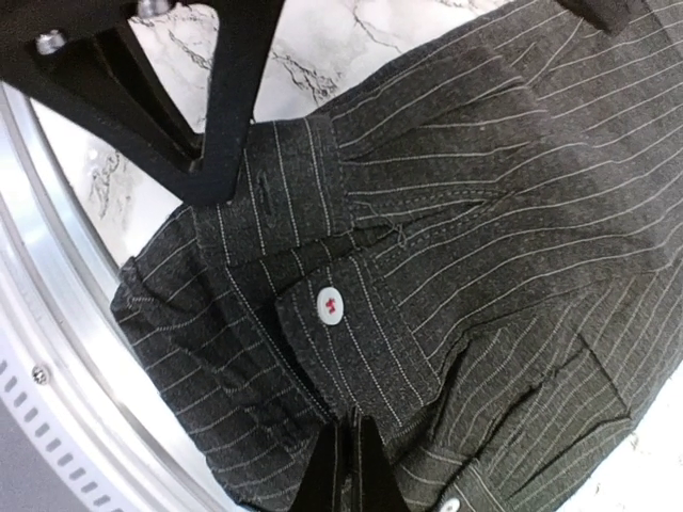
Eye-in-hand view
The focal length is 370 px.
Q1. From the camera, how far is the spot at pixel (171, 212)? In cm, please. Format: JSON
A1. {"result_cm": 13.5}

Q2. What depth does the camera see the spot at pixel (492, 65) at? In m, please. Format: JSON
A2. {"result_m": 0.131}

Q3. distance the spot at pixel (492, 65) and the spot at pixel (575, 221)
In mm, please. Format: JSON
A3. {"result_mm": 75}

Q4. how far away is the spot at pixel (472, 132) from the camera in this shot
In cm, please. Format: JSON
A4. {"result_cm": 13.2}

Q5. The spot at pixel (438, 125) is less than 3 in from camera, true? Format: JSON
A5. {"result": false}

